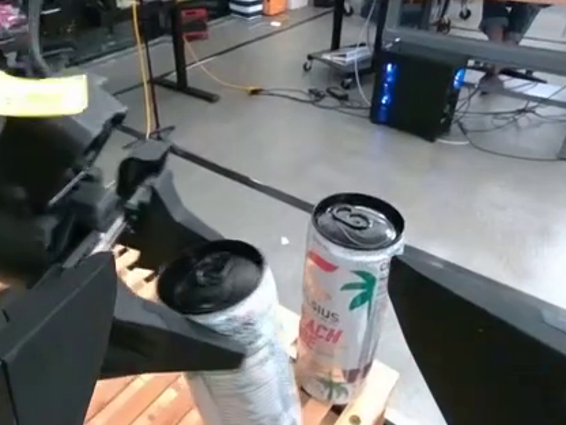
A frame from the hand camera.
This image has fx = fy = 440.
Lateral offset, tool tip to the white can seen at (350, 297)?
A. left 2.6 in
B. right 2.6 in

B.

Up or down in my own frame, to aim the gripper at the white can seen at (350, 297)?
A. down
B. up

A.

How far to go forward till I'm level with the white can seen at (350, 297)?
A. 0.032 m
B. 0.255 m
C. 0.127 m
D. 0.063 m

C.

